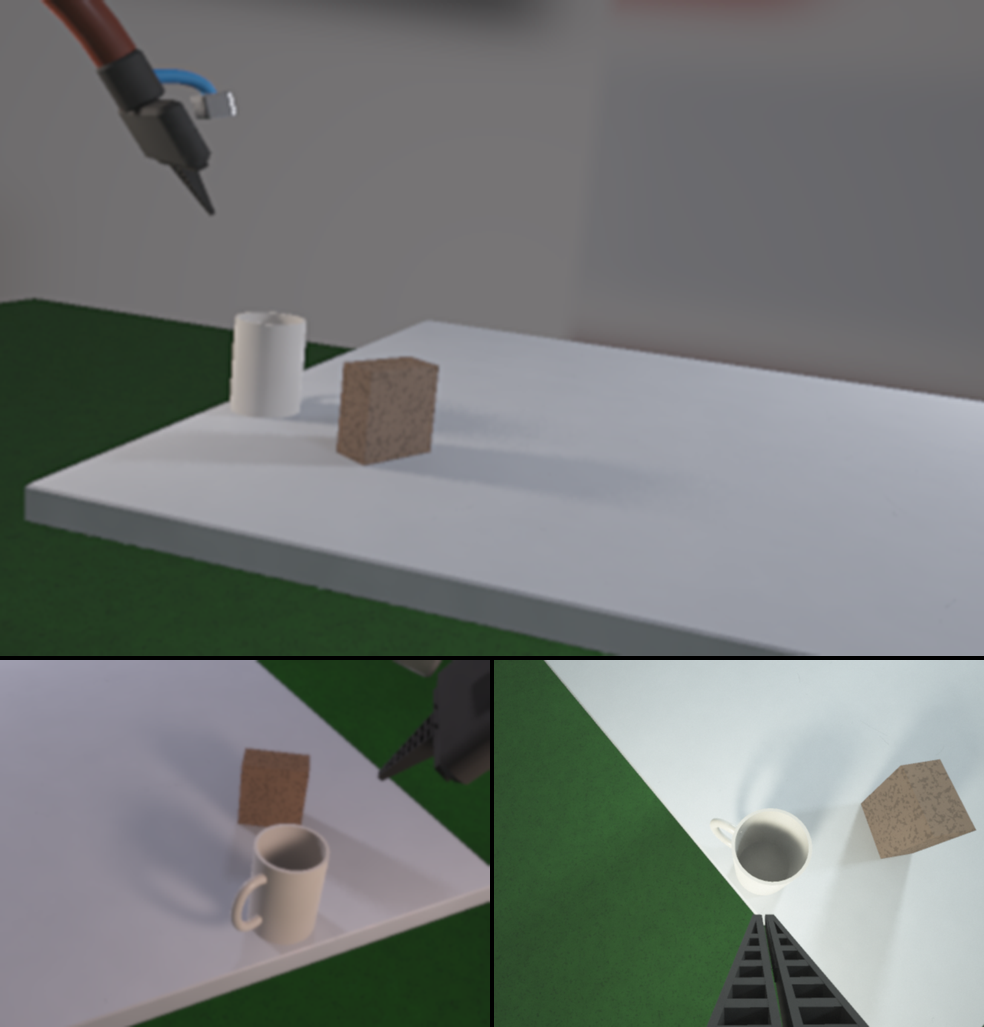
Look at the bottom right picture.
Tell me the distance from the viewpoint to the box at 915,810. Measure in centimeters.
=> about 23.1 cm
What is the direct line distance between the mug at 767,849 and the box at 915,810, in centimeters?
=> about 16.2 cm
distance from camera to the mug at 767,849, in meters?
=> about 0.302 m
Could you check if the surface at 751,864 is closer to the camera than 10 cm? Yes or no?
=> no
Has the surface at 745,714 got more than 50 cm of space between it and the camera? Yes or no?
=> no
